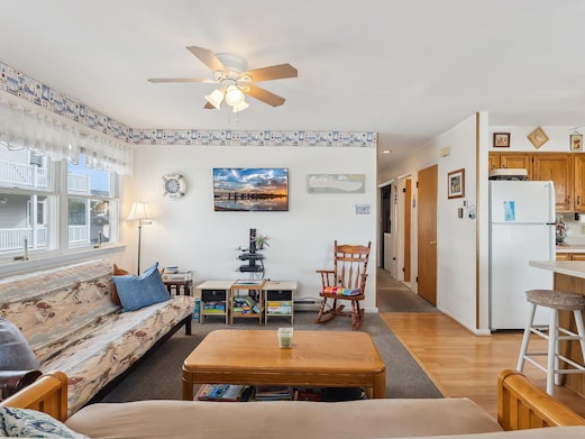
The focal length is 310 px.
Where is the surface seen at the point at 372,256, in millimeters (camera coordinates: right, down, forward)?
(1097, 507, 4156)

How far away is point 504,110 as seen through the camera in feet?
10.7

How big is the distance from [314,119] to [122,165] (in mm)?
2471

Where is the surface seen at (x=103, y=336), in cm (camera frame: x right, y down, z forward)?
(-137, 85, 233)

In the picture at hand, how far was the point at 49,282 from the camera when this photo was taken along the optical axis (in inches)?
100.0

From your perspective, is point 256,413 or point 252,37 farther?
point 252,37

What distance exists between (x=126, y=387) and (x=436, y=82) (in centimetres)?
348

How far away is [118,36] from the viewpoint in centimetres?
208

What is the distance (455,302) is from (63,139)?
4637 millimetres

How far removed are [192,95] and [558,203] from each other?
4548mm

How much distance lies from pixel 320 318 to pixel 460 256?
1884 millimetres

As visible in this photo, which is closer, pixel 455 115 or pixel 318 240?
pixel 455 115

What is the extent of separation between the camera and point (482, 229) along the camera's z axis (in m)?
3.32

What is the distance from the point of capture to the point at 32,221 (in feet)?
9.47

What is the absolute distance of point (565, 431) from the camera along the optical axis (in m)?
0.65

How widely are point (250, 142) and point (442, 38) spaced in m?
2.79

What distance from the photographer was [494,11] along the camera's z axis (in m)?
1.68

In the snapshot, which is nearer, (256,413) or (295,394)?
(256,413)

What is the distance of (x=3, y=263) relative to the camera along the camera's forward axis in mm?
2517

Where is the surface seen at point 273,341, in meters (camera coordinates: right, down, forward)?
(-0.13, 0.88, 2.24)

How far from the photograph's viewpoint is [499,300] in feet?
11.0

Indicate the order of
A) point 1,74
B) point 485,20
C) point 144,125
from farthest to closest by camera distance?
point 144,125 > point 1,74 > point 485,20

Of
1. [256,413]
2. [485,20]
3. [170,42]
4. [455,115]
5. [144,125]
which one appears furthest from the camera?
[144,125]
